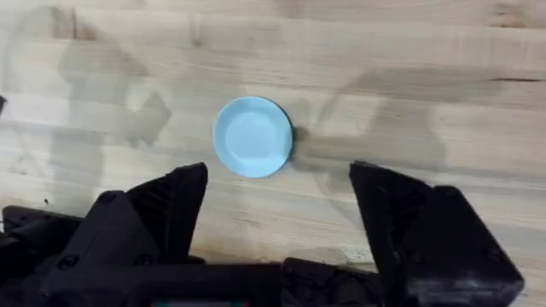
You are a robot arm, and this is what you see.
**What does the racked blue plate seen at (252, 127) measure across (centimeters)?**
11.4 centimeters

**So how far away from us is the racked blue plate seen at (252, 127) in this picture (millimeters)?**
436 millimeters

